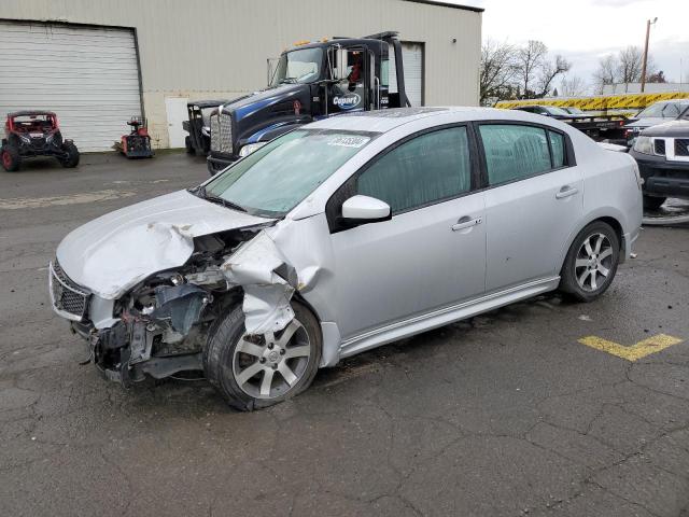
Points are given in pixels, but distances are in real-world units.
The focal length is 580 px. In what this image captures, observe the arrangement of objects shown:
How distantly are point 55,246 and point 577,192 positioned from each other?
6.24 meters

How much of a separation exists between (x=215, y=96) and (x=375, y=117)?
19.7 metres

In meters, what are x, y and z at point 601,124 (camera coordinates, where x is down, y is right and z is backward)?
(-3.56, 6.82, -15.39)

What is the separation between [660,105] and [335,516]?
55.6ft

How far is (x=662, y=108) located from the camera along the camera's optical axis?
15727mm

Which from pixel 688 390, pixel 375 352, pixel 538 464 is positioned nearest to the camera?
pixel 538 464

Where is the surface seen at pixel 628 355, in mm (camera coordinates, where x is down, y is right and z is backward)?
(666, 1938, -3959)

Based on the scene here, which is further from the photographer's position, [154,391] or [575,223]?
[575,223]

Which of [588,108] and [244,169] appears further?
[588,108]

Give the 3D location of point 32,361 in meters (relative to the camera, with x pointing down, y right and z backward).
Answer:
(0.71, -2.16, -4.01)

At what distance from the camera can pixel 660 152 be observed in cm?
798

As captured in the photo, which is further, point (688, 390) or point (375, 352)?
point (375, 352)

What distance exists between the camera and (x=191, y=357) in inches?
129

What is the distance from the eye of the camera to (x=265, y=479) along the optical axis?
272cm

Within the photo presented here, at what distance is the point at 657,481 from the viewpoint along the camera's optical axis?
2.64 metres

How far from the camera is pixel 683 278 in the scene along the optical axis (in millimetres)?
5633

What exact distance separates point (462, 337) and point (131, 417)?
7.65 ft

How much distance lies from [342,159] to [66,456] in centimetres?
228

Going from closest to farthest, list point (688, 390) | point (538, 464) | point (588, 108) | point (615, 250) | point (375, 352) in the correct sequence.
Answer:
point (538, 464)
point (688, 390)
point (375, 352)
point (615, 250)
point (588, 108)

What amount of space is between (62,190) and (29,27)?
9.63 metres

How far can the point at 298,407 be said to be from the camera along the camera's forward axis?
336 cm

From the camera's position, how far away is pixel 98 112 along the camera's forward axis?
20.7 m

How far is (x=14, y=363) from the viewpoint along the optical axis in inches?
157
